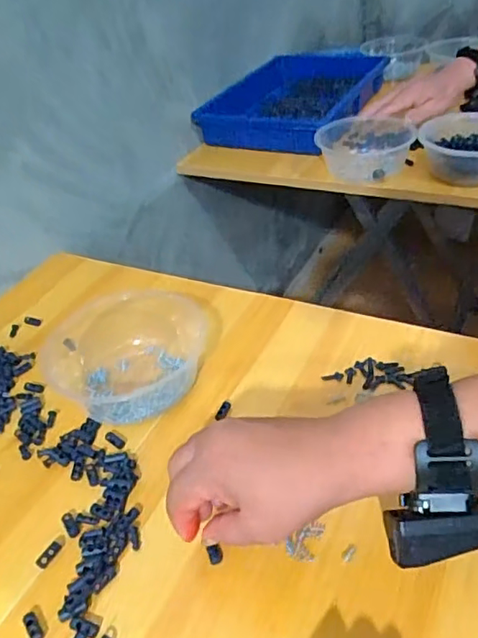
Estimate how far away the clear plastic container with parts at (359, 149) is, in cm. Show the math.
Endpoints: (315, 134), (415, 140)
Real size ≈ 14.7 cm
Size in the image = √((415 - 315)² + (140 - 134)²) = 100 px
Focal length ≈ 550 px
Depth = focal length · real size / size in the image = 550 · 14.7 / 100 = 80.8 cm
